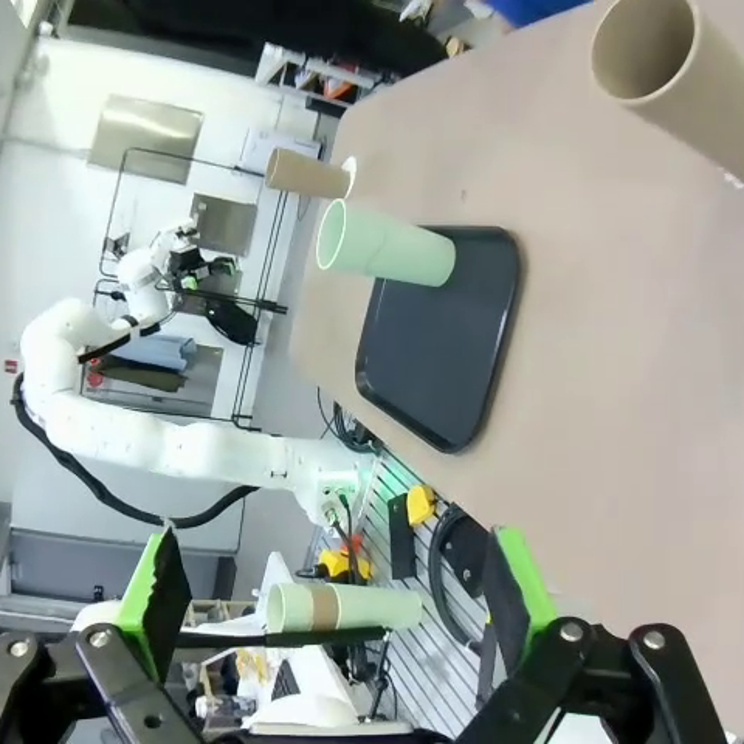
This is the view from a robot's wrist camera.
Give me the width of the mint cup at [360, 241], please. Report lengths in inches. Approximately 2.9 inches
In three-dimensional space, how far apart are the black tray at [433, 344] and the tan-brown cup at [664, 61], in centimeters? Approximately 46.9 centimeters
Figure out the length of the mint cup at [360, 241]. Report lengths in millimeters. Approximately 170 millimeters
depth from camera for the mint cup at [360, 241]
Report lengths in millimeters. Approximately 620 millimeters
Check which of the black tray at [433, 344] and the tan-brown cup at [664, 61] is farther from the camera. The black tray
